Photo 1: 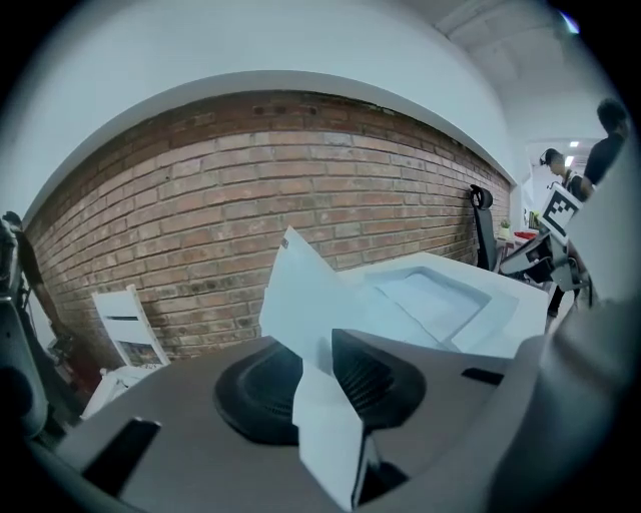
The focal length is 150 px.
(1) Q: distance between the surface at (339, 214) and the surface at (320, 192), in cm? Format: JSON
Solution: {"value_cm": 10.7}
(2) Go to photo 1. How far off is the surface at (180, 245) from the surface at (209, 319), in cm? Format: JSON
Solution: {"value_cm": 30.0}
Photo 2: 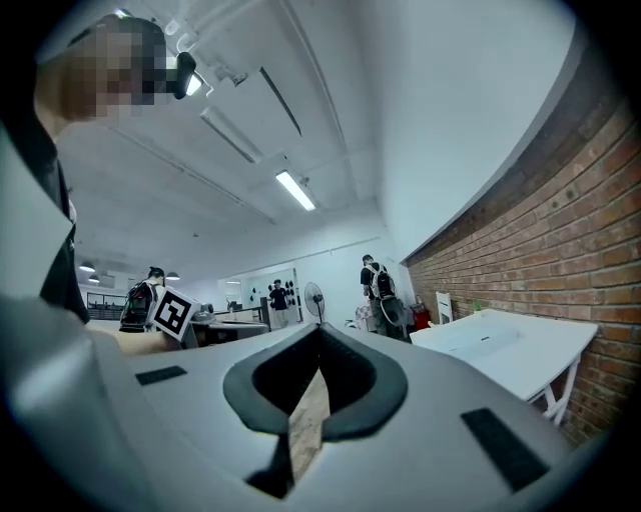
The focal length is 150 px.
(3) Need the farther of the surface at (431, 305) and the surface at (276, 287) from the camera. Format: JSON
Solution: {"value": "surface at (276, 287)"}
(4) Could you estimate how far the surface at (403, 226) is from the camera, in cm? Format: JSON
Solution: {"value_cm": 198.0}
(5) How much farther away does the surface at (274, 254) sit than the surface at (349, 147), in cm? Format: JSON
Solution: {"value_cm": 207.6}
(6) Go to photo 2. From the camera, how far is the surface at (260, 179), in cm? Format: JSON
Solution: {"value_cm": 263.8}
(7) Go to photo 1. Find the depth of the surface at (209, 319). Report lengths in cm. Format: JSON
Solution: {"value_cm": 49.1}
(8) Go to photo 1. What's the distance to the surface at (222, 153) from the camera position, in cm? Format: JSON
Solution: {"value_cm": 38.4}
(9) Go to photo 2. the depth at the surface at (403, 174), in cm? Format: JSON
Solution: {"value_cm": 138.3}
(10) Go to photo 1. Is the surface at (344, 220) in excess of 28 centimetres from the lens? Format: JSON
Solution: {"value": true}
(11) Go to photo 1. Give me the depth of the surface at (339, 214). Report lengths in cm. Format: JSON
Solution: {"value_cm": 54.4}
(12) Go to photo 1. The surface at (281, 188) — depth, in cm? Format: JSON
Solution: {"value_cm": 46.5}
